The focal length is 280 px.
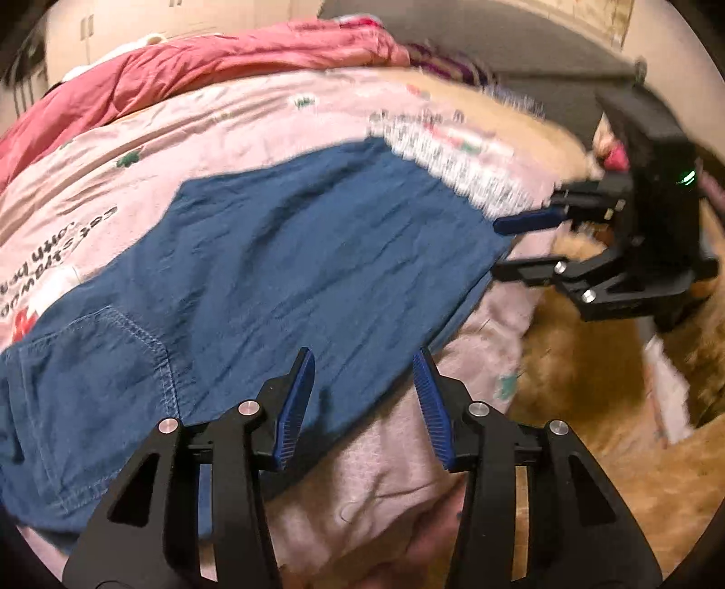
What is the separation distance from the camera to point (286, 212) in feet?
0.65

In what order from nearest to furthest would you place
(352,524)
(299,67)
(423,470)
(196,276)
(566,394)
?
(352,524) < (423,470) < (196,276) < (566,394) < (299,67)

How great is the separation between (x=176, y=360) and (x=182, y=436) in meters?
0.07

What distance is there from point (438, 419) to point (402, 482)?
0.245 feet

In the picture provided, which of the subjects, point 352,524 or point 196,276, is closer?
point 352,524

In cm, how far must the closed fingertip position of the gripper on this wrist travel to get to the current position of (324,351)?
2.2

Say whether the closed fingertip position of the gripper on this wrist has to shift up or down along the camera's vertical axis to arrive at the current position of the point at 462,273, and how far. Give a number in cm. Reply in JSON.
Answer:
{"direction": "up", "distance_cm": 4.6}

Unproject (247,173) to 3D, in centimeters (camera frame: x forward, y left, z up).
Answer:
(22.5, 10.5, 10.5)

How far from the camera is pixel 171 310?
0.441 ft

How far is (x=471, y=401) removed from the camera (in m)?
0.08

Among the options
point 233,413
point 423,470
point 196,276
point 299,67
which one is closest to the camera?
point 233,413

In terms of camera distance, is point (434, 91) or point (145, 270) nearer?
point (145, 270)

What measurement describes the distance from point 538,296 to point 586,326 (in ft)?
0.20

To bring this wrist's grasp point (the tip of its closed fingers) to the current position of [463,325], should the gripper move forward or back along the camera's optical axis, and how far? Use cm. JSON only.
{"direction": "forward", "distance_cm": 4.0}

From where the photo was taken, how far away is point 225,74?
0.53 metres

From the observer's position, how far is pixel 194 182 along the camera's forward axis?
0.20 m

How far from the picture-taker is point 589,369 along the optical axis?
0.18m

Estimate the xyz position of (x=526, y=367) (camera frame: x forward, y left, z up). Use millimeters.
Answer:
(241, -169, -81)

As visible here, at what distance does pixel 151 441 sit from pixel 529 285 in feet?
0.66

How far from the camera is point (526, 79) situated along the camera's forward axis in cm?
87.9

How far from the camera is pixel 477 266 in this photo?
0.20 m

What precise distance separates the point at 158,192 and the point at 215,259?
0.464ft

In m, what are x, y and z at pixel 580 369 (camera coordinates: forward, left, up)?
(0.193, -0.204, -0.075)

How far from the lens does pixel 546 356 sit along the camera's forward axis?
22.7 cm

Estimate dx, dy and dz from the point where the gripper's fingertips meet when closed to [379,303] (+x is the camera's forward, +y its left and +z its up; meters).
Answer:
(0.033, -0.011, 0.026)

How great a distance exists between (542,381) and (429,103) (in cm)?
55.0

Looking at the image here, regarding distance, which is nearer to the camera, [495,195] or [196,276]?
[196,276]
